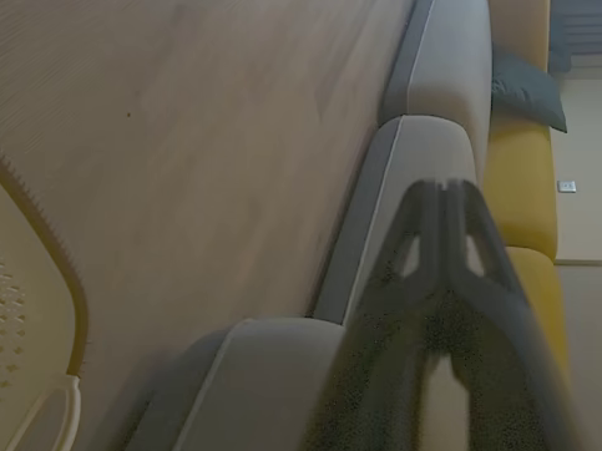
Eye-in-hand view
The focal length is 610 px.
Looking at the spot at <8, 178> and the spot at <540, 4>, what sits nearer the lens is the spot at <8, 178>.
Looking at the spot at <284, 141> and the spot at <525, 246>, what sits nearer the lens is the spot at <284, 141>.
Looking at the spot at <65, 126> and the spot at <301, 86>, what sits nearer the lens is the spot at <65, 126>.
